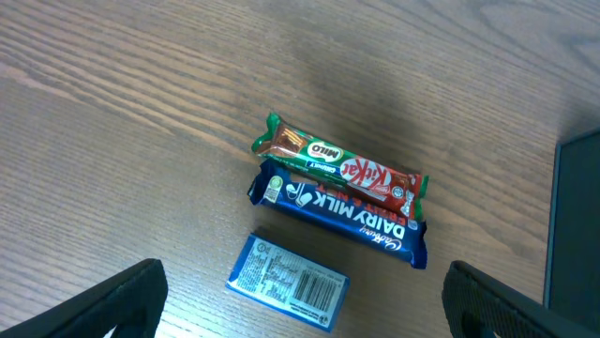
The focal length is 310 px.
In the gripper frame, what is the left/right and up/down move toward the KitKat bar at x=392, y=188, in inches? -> 2.7 inches right / 1.7 inches down
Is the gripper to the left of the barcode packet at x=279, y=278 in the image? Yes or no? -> no
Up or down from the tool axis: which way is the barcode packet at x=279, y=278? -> down
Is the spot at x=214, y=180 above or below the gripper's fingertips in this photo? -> above
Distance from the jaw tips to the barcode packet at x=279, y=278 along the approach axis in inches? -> approximately 3.1 inches
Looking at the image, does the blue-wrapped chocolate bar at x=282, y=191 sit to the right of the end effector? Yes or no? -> no
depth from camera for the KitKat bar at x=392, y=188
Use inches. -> approximately 9.2 inches
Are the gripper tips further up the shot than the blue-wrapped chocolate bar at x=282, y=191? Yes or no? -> no
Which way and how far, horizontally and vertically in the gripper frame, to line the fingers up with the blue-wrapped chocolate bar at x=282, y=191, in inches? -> 0.6 inches left / 1.7 inches down
